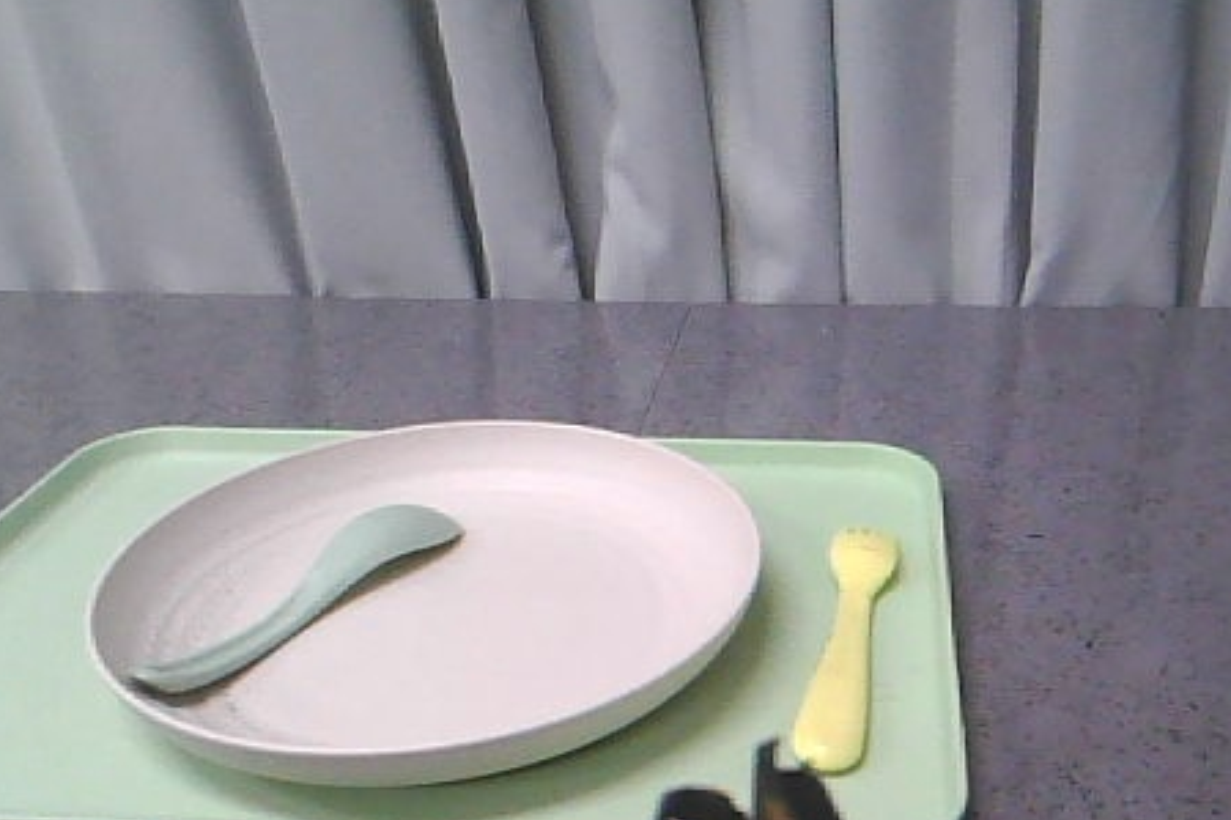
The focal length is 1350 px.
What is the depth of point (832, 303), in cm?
81.2
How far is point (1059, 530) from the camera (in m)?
0.55
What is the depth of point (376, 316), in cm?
80.3
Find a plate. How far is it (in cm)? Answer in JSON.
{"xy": [599, 577], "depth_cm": 51.0}
